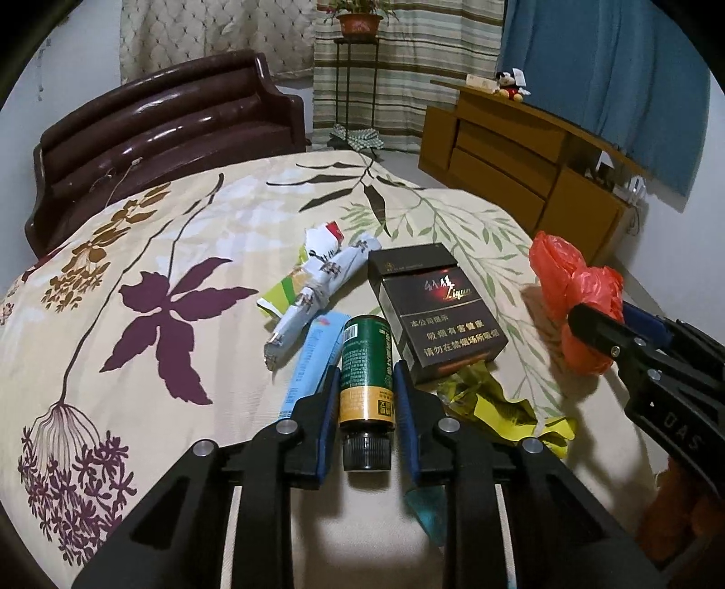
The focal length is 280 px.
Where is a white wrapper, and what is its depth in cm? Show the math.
Location: (348, 260)
Endpoints: (304, 287), (326, 307)
Size in pixels = sqrt((326 - 304)^2 + (307 - 287)^2) = 30 px
Real size: about 1.8 cm
Distance = focal length * real size / size in pixels = 280 * 1.8 / 30 = 16.8 cm
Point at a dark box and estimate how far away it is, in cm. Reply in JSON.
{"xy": [444, 328], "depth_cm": 14.2}
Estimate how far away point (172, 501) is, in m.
0.04
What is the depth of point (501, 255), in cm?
21.8
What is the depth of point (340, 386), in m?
0.11
